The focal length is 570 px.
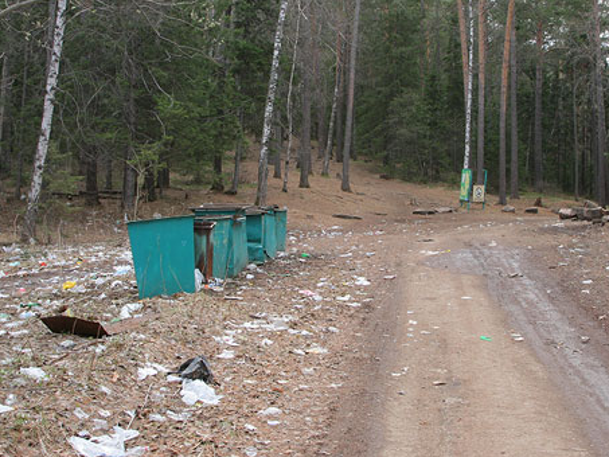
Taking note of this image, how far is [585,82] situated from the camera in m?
33.2

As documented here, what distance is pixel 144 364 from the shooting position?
490 centimetres

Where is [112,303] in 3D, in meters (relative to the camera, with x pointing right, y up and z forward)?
(-2.30, -0.89, 7.16)

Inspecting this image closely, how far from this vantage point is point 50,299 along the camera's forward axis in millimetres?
7426

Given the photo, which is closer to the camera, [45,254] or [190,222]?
[190,222]

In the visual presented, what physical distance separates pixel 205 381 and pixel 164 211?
15664 millimetres

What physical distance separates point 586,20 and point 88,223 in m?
23.0

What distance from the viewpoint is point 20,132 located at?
20.0m

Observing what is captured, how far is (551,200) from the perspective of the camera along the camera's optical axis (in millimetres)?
32009

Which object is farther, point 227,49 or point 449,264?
point 227,49

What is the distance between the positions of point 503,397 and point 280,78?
67.2 ft

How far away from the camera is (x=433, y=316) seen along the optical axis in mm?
7240

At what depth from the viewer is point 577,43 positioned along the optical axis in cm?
2768

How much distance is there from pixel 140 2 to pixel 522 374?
5318 millimetres

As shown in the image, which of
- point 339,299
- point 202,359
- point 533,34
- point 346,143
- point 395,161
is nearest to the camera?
point 202,359

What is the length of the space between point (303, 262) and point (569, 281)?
475 cm

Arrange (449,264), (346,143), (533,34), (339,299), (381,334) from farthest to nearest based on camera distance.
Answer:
(533,34) → (346,143) → (449,264) → (339,299) → (381,334)

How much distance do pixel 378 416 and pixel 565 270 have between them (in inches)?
264

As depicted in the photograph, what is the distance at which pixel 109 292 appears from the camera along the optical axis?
7.80 meters

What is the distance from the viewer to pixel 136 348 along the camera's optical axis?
517 centimetres

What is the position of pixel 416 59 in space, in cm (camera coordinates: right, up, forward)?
(823, 1244, 4138)

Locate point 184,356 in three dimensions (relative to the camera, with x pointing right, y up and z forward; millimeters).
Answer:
(-1058, -1144, 5275)
